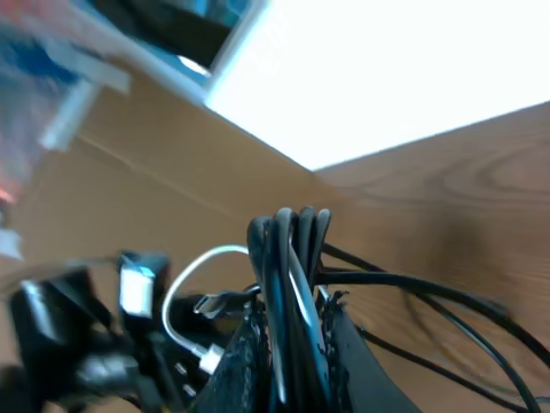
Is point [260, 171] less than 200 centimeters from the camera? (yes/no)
Yes.
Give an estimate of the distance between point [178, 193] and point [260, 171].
Roughly 23 centimeters.
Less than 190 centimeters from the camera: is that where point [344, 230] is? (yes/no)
Yes.
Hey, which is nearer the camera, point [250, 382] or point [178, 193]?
Point [250, 382].
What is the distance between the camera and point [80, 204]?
Roughly 86 centimeters.
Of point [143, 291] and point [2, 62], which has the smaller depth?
Point [143, 291].
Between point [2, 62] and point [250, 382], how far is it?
Roughly 102 centimeters.
